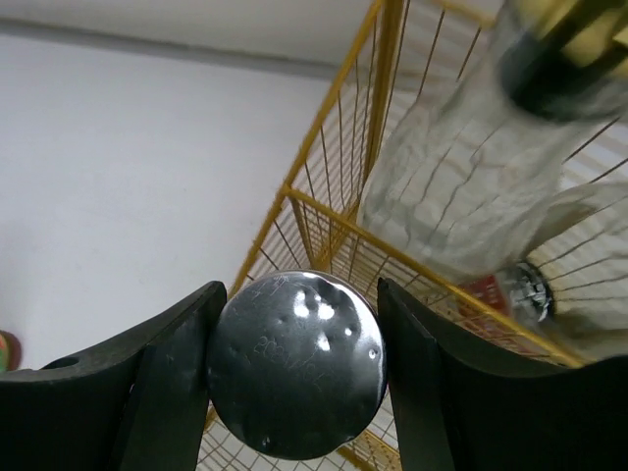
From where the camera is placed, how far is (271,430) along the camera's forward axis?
0.110m

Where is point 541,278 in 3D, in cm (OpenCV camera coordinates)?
(19.1, 3.4, 32.7)

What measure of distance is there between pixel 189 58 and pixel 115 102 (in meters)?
0.095

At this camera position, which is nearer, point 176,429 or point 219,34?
point 176,429

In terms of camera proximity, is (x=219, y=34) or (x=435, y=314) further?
(x=219, y=34)

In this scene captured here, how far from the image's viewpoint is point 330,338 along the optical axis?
0.380 feet

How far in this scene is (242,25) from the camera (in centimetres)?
38.4

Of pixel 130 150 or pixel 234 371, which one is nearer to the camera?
pixel 234 371

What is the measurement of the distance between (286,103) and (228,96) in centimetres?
6.3

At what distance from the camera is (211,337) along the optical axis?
119 millimetres

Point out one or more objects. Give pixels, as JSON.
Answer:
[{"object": "clear gold-topped bottle", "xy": [461, 167]}]

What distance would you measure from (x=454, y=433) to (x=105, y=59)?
50.9cm

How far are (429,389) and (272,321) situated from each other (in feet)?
0.164

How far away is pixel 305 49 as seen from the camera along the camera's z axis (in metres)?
0.399

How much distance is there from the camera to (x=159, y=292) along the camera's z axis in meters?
0.358

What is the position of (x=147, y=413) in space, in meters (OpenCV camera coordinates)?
(-0.036, 0.037, 0.081)

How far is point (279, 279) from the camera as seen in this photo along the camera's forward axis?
0.123 metres

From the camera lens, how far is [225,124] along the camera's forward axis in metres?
0.401
